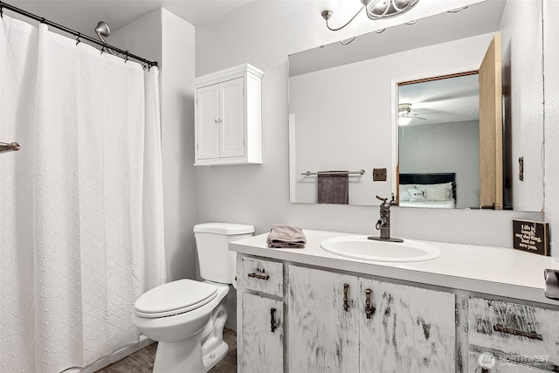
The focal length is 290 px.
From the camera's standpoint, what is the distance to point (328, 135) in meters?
1.81

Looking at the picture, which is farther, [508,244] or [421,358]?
[508,244]

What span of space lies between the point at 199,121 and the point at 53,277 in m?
1.33

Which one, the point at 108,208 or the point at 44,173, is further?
the point at 108,208

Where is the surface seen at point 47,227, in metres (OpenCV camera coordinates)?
(-1.24, 0.22, 1.55)

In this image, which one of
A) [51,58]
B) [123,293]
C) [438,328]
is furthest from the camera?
[123,293]

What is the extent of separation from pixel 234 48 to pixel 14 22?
4.24 feet

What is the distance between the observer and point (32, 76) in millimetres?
1576

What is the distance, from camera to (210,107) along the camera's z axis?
7.03 ft

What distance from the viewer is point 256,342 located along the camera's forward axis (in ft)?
4.71

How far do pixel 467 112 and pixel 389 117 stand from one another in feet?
1.19

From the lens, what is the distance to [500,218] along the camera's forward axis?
1358mm

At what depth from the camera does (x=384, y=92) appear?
1630 millimetres

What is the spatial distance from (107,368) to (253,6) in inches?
105

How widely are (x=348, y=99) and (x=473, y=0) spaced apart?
747mm

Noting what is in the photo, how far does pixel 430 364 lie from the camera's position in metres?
1.01

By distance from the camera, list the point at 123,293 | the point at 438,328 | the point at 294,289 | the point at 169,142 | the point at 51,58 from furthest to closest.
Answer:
the point at 169,142, the point at 123,293, the point at 51,58, the point at 294,289, the point at 438,328

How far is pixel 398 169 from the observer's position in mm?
1590

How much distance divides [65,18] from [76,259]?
6.61ft

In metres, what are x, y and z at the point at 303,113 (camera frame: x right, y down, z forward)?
(0.16, -0.48, 1.91)

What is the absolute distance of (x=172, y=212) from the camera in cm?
232

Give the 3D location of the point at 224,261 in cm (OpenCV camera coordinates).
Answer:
(-38, 52, 199)

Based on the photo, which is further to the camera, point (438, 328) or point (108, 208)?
point (108, 208)
